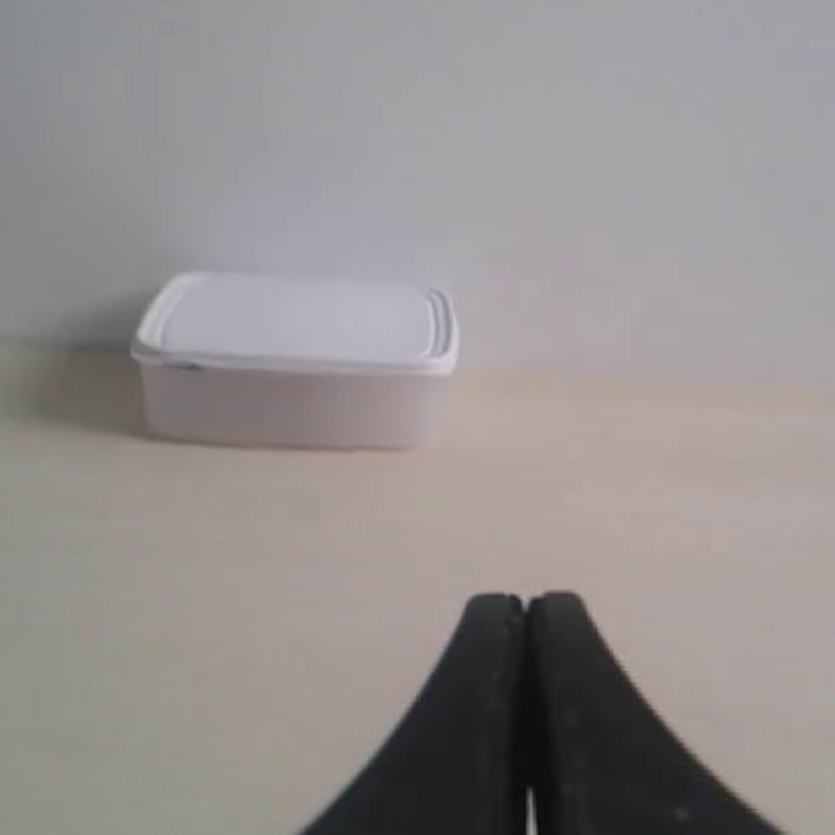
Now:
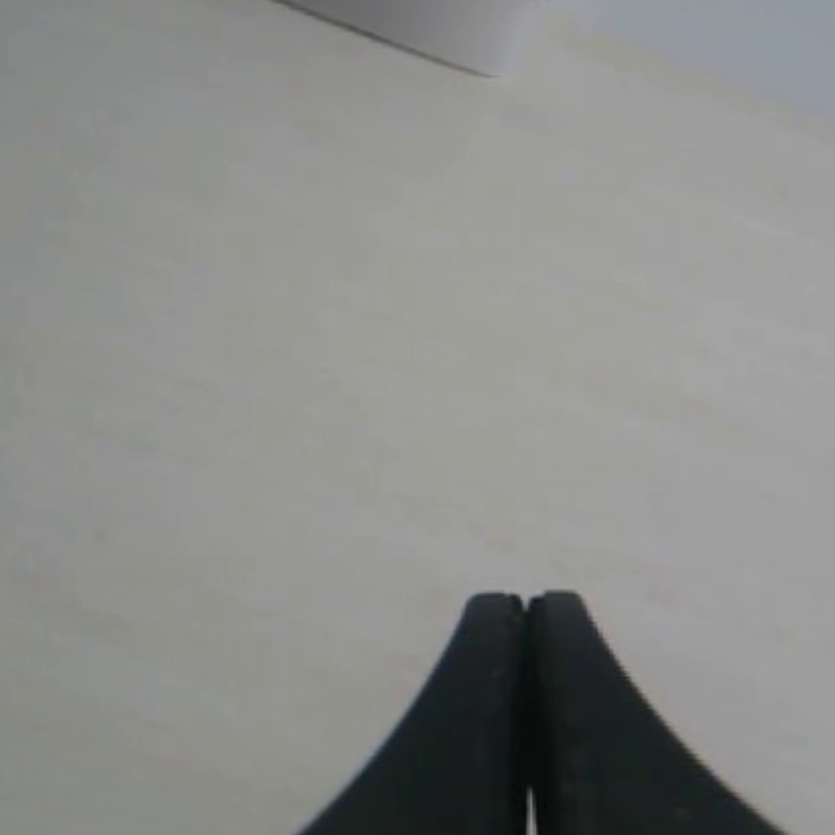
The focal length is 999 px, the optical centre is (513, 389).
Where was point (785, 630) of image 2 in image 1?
out of view
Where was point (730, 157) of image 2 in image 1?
[649, 448]
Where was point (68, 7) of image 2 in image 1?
[28, 520]
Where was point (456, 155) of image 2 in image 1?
[396, 536]
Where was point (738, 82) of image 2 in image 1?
[640, 373]
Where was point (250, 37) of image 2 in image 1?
[194, 489]
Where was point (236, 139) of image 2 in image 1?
[193, 594]
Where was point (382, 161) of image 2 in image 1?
[330, 567]
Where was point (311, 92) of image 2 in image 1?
[255, 522]
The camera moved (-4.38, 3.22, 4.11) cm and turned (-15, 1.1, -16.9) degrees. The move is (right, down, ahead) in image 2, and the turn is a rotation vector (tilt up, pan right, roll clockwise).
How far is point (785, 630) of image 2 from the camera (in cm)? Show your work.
In image 1: out of view, so can't triangulate
Depth ≈ 34.5 cm
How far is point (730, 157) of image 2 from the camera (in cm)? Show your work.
In image 1: (649, 448)
Lens distortion: small
Corrected for the turn = (649, 448) rotated by (15, -1.1, 16.9) degrees = (647, 223)
Shift in x = 647 - 730 = -83 px
Pixels from centre = 647 - 513 = 134 px
Depth = (focal length * move right - pixels from centre * move ahead) / shift = (999 * (-4.38) - 134 * 4.11) / (-83) = (-4375.62 - 550.74) / (-83) = -4926.36 / (-83) = 59.4 cm
